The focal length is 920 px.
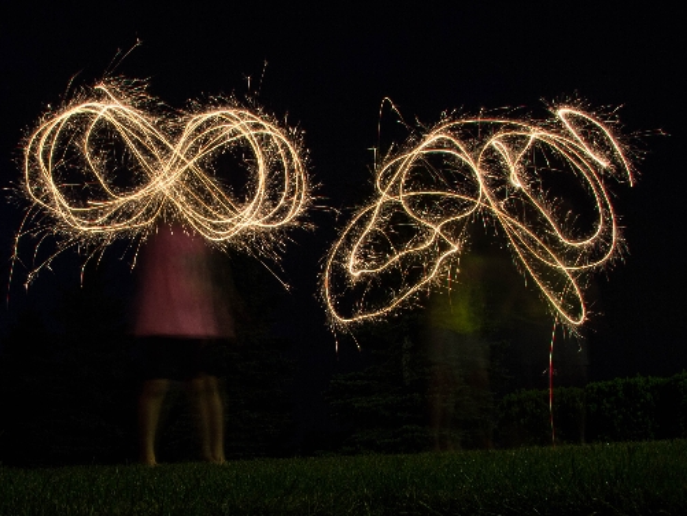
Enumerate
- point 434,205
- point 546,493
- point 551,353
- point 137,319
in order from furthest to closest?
point 434,205
point 551,353
point 137,319
point 546,493

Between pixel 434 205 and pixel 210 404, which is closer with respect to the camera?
pixel 210 404

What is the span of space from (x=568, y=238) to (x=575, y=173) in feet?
2.68

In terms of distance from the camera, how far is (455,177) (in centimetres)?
1111

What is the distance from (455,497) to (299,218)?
5998 mm

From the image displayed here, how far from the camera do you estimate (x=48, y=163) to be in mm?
9464

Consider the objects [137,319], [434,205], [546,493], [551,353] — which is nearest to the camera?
[546,493]

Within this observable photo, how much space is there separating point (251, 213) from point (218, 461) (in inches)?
104

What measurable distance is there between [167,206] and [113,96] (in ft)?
4.61

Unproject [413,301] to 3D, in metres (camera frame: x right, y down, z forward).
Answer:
(1.05, 0.65, 13.83)

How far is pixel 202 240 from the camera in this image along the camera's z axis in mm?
8580

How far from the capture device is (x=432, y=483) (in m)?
4.92

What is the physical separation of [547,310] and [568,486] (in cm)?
625

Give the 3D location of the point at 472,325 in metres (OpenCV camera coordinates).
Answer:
(1.48, 0.78, 10.57)

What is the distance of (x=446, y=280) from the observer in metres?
11.9

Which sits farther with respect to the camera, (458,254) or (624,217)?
(624,217)

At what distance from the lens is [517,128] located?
422 inches

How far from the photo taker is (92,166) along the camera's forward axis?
9.66 m

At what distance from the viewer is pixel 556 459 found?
620cm

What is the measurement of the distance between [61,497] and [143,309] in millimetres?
3535

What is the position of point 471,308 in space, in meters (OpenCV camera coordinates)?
(1.44, 0.57, 10.44)

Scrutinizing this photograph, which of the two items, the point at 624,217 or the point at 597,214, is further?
the point at 624,217

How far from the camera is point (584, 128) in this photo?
1052 centimetres
